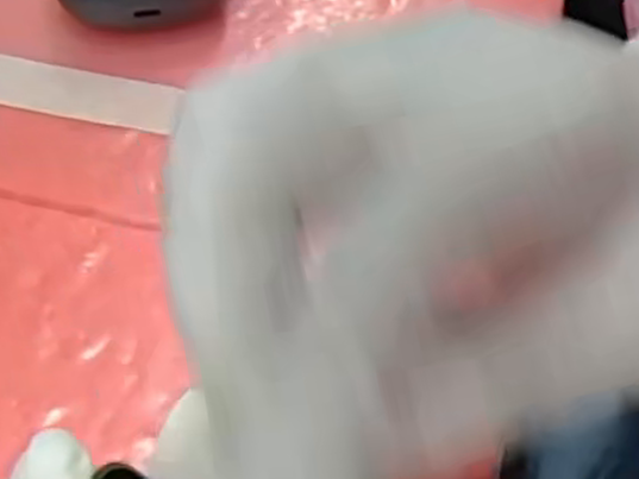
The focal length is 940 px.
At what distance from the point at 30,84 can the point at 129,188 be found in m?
0.052

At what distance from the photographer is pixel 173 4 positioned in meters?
0.298

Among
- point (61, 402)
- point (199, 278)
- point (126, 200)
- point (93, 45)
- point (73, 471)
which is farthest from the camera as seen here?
point (93, 45)

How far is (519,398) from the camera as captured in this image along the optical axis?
13.8cm

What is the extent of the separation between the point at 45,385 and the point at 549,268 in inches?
6.13

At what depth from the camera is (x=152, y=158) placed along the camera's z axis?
0.934 feet

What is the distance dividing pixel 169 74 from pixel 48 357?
102 millimetres

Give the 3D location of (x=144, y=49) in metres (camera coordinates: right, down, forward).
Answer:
(-0.057, -0.062, 0.304)

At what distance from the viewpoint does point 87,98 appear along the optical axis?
29.7cm

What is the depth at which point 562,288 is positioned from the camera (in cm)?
14.0

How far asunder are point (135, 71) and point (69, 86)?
0.021 m

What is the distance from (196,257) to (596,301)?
0.060 meters

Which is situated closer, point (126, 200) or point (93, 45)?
point (126, 200)

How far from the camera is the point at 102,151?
0.943 feet

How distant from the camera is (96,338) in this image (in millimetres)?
255

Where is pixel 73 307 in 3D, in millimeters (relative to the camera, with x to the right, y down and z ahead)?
(-67, 18, 259)

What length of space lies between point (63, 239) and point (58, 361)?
37 mm

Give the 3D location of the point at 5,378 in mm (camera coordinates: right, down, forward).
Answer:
(-81, 36, 250)

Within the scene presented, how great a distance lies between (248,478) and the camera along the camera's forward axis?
11.8 cm

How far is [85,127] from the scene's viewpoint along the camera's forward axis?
292 mm

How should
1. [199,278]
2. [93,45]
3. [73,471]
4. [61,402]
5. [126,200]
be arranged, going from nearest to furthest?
[199,278], [73,471], [61,402], [126,200], [93,45]

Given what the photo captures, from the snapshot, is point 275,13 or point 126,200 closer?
point 126,200

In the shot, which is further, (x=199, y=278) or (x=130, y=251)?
(x=130, y=251)
